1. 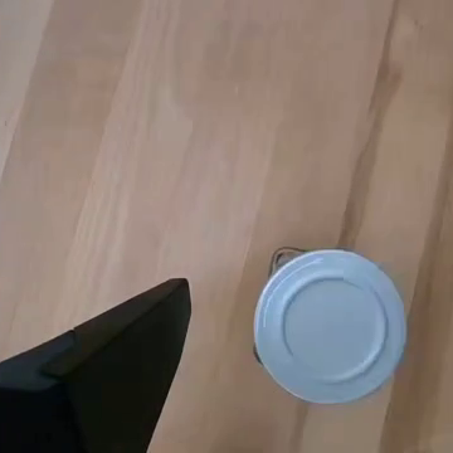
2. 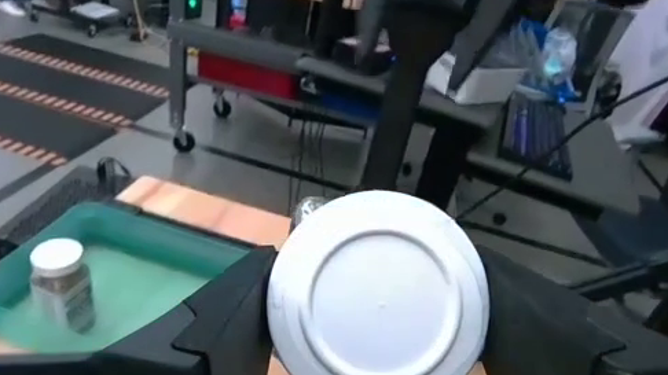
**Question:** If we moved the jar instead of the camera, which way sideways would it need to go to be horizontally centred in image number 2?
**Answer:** right

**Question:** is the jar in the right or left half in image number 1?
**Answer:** right

